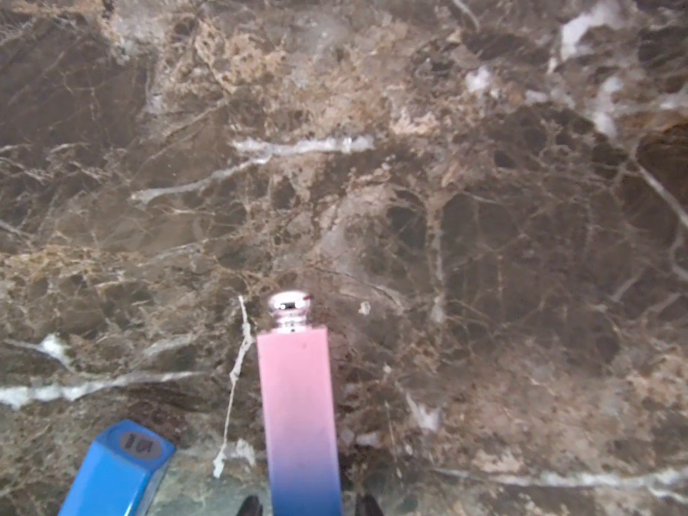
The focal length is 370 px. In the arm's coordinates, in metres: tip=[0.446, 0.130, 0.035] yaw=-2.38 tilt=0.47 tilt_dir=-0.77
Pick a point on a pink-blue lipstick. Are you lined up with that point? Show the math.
Pink-blue lipstick: at (298, 402)
Where the gripper would land: (309, 476)
Offset right in the image ≈ -0.003 m
Offset up in the image ≈ 0.018 m
Image right, in the arm's axes = (cos(yaw), sin(yaw)) = (cos(-2.38), sin(-2.38)) = (-0.724, -0.690)
Image up, in the arm's axes = (-sin(yaw), cos(yaw)) = (0.690, -0.724)
Move = offset right × image right + offset up × image up = -0.003 × (-0.724, -0.690) + 0.018 × (0.690, -0.724) = (0.015, -0.011) m
Goal = tip + move = (0.446, 0.130) + (0.015, -0.011) = (0.461, 0.119) m
Distance to move = √(0.015² + (-0.011)²) = 0.019 m
Lined up (within 0.02 m)? 0.019 < 0.02, so yes
